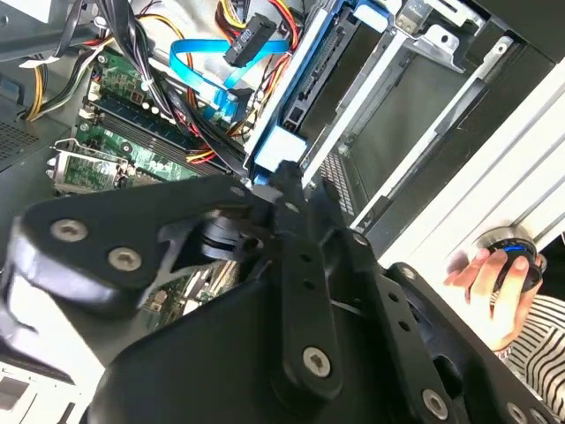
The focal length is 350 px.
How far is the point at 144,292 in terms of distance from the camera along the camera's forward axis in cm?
6.7

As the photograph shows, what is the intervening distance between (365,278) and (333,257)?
2.3 centimetres

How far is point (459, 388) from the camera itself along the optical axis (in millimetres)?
89

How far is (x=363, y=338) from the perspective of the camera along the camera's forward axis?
0.084m

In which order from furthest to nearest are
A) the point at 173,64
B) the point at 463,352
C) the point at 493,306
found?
1. the point at 493,306
2. the point at 173,64
3. the point at 463,352

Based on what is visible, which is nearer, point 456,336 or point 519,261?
point 456,336

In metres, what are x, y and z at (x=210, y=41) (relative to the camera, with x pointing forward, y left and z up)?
(0.214, 0.043, 0.103)

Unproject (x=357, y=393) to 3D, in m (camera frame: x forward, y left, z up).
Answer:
(0.068, -0.015, -0.036)

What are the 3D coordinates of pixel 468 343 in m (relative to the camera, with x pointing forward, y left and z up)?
(0.092, -0.050, -0.035)

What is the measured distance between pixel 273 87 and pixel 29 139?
9.01 inches

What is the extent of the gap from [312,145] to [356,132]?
16.4 centimetres

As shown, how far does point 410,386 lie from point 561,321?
74.3 cm

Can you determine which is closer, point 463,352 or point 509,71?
point 463,352

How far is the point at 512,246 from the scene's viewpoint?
39.6cm

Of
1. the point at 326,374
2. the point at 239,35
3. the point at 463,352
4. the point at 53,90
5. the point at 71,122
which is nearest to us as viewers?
the point at 326,374

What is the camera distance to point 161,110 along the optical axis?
11.13 inches

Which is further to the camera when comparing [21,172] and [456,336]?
[21,172]

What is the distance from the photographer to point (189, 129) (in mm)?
291

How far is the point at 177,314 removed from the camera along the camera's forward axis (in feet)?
1.424

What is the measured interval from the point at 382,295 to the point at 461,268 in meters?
0.406

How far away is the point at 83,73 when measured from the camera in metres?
0.315

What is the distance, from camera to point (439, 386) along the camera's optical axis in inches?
2.75
